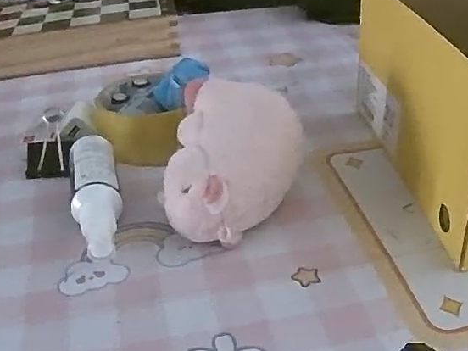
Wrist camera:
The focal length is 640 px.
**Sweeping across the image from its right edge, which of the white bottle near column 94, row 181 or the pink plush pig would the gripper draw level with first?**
the pink plush pig

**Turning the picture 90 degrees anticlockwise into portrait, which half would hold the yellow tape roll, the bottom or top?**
bottom

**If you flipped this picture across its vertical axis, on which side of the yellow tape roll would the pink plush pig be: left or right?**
left

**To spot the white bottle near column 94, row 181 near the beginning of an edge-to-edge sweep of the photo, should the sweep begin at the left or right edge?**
left

